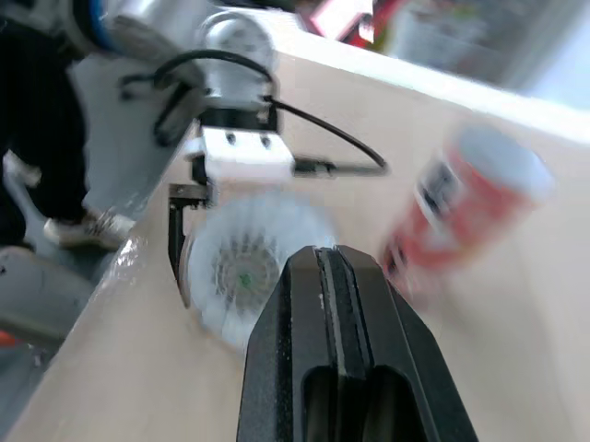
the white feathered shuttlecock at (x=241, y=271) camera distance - 208 millimetres
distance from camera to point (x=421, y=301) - 326 millimetres
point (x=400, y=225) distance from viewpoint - 305 millimetres
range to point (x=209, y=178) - 194 millimetres
